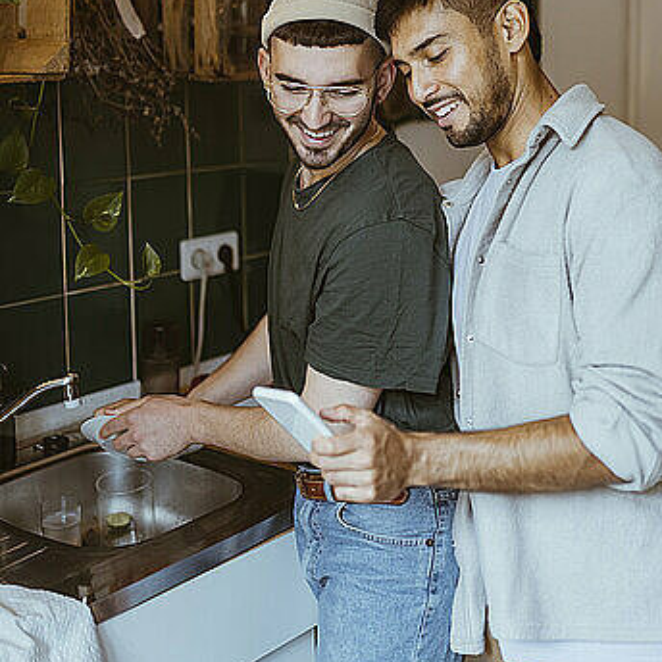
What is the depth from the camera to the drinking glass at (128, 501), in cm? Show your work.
Opposite edges: (124, 466), (124, 546)
Actual size parallel to the image plane ≈ 13.6 cm
Apparent size = 546 − 466 = 80 px
Focal length ≈ 1220 px
Distance from the camera = focal length × actual size / apparent size = 1220 × 13.6 / 80 = 207.4 cm
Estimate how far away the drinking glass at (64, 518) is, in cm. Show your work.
Opposite edges: (63, 495), (63, 544)
Actual size parallel to the image plane ≈ 8.3 cm
Apparent size = 544 − 495 = 49 px
Distance from the camera = focal length × actual size / apparent size = 1220 × 8.3 / 49 = 206.7 cm
